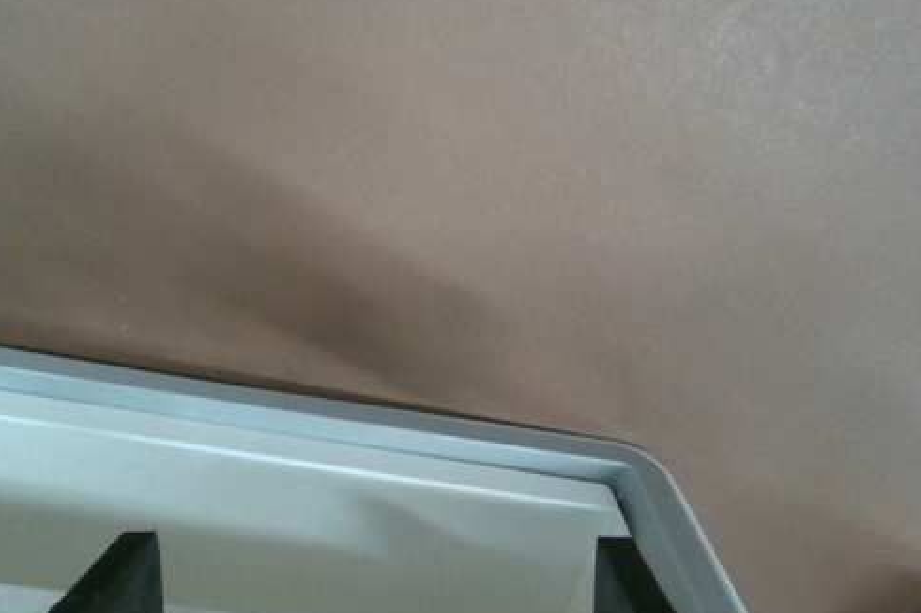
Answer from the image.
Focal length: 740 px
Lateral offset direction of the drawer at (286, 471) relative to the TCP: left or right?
left

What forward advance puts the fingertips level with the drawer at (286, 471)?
4.0cm

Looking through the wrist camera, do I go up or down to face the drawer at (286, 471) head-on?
up

